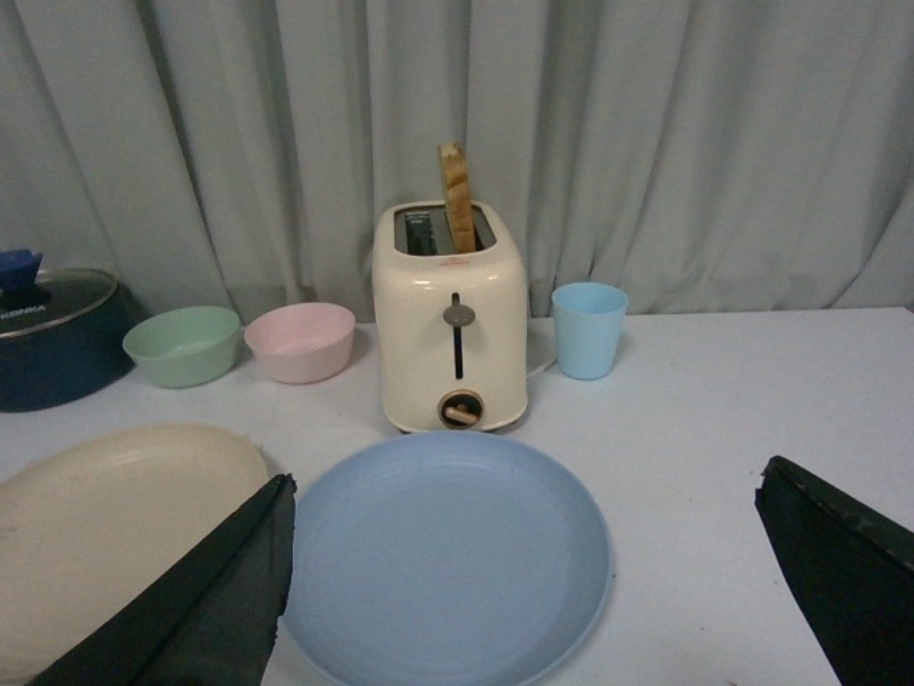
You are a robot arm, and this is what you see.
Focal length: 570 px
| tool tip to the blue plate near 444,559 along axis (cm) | 19.7 |
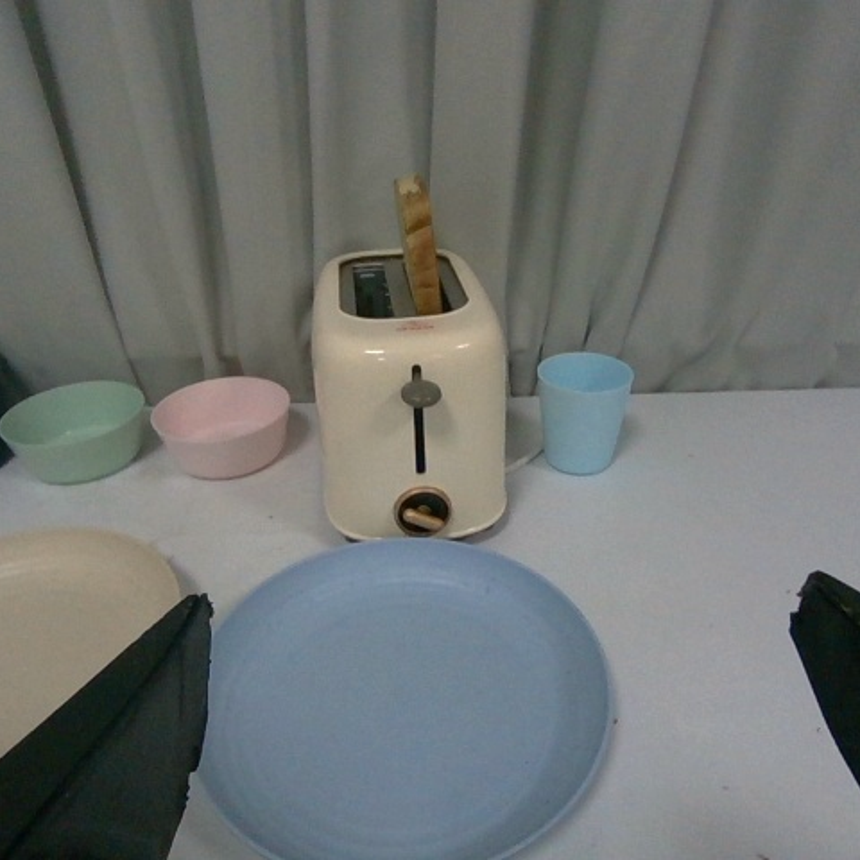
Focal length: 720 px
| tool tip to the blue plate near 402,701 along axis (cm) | 19.6 |
